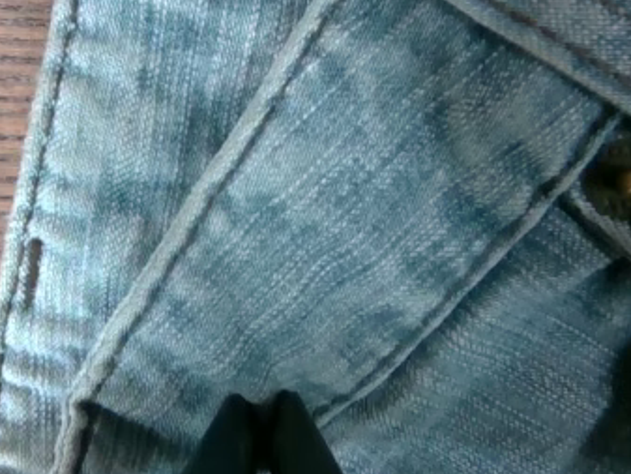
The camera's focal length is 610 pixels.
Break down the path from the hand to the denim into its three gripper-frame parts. 1.3cm to the right; 5.7cm up; 0.5cm forward
